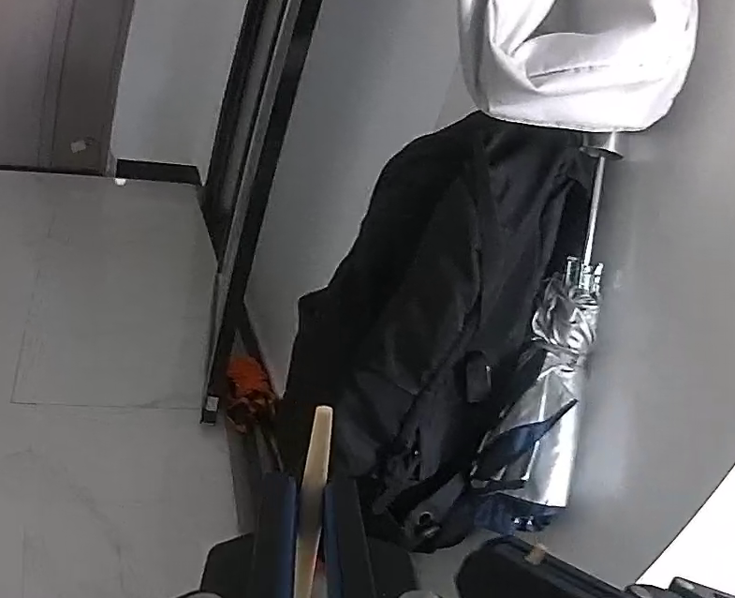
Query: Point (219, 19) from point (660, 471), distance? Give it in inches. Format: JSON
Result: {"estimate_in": 83.9}
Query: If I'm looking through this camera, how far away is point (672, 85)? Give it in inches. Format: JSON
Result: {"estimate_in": 13.6}
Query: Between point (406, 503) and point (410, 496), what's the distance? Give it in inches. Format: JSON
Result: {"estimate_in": 0.3}
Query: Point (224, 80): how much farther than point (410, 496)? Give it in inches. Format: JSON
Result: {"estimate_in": 64.6}
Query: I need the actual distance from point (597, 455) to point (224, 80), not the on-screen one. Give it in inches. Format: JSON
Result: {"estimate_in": 81.5}
